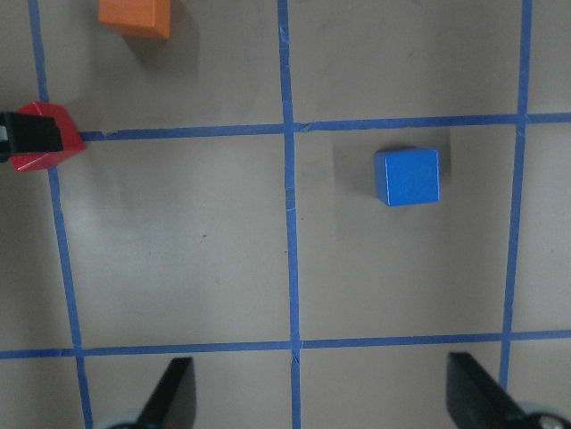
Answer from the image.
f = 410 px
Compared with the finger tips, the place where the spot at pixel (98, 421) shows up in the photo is lower.
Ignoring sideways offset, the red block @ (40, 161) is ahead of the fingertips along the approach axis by 23.1 cm.
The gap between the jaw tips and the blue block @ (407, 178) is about 26.0 cm.
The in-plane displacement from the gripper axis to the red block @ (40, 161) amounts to 24.1 cm to the left and 8.7 cm up.
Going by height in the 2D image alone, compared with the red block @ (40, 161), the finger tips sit lower.
